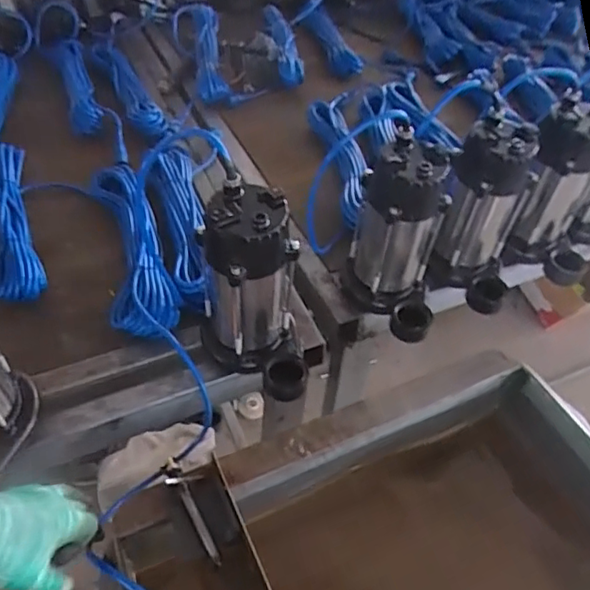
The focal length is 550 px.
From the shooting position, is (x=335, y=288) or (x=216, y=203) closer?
(x=216, y=203)

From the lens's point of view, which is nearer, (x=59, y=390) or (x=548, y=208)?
(x=59, y=390)

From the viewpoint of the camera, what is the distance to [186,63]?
1274 mm

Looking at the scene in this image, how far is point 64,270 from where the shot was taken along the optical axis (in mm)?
796

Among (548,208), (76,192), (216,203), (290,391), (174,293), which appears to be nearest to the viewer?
(216,203)

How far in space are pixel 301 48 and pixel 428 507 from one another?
3.272 ft

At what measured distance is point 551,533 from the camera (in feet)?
2.308

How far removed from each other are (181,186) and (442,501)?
2.077ft

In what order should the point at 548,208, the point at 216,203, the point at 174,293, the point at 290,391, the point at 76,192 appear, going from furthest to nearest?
the point at 76,192 → the point at 548,208 → the point at 174,293 → the point at 290,391 → the point at 216,203

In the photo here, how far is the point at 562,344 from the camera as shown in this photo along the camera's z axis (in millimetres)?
1710

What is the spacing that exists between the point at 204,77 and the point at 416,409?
844mm

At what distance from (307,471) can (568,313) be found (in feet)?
4.332

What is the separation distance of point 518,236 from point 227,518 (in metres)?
0.591

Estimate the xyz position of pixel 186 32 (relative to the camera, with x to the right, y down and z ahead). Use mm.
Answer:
(-253, -613, 1290)

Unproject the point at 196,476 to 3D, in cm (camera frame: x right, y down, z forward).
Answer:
(-10.9, 20.1, 61.2)

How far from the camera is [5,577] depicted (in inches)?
18.42

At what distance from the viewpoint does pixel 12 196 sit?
2.831 ft

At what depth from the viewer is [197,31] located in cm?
124.6

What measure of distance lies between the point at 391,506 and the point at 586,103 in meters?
0.603

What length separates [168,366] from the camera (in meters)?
0.712

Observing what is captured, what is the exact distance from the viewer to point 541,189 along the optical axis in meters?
0.797

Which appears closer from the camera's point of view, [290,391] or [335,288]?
[290,391]

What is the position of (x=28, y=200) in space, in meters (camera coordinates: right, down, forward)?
(-0.472, -0.168, 0.981)
